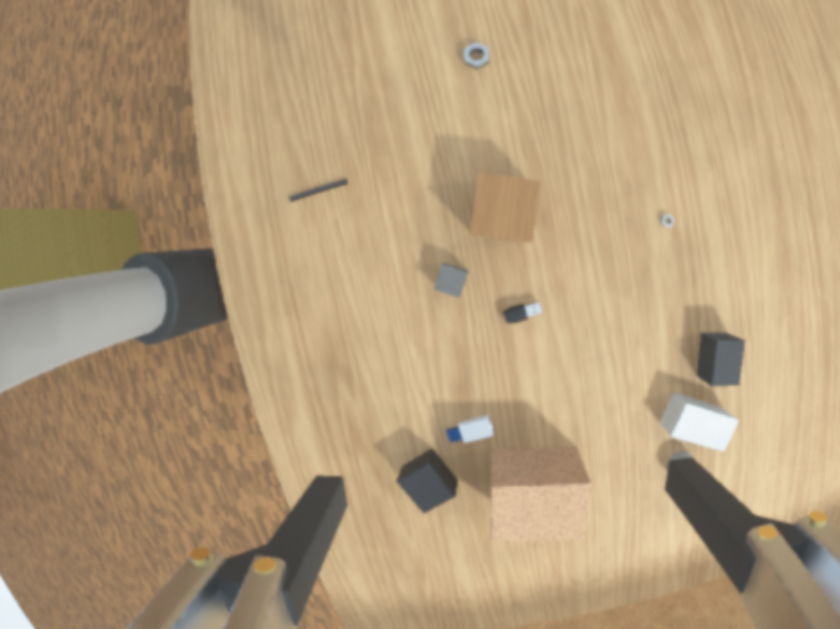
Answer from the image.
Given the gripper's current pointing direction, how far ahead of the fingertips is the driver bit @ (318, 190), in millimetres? It's 255 mm.
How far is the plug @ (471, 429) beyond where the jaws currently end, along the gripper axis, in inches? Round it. I'd say 10 in.
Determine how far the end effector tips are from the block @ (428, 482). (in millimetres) approx 262 mm
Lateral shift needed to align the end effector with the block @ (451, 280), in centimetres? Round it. 2 cm left, more or less.
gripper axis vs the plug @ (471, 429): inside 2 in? No
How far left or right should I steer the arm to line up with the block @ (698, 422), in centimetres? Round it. 18 cm right or so.
